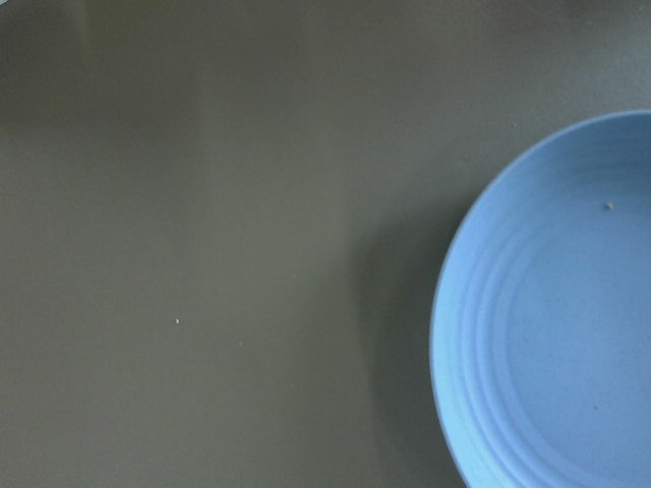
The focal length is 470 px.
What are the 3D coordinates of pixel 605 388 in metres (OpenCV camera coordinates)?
(0.140, 0.071, 0.236)

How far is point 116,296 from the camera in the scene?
0.240 meters

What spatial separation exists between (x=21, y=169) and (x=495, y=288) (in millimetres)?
250

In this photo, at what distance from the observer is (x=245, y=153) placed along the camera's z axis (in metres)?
0.248

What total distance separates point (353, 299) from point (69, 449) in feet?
0.520

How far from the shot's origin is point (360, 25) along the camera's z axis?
0.840 feet

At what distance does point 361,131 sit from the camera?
0.251 metres

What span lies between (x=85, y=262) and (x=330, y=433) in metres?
0.151

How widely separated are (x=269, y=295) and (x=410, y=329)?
74 mm

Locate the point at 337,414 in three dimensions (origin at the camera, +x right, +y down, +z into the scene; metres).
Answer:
(0.006, 0.084, 0.237)

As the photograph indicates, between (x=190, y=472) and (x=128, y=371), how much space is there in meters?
0.058

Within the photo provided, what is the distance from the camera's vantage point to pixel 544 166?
0.234 metres

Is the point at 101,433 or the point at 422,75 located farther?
the point at 422,75

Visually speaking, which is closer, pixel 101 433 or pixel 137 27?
pixel 101 433

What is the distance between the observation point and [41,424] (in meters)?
0.233

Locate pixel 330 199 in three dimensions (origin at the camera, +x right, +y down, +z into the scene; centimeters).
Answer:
(0.2, -2.5, 24.7)

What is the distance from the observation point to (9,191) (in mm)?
243

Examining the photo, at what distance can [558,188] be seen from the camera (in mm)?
241

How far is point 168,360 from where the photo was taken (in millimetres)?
237
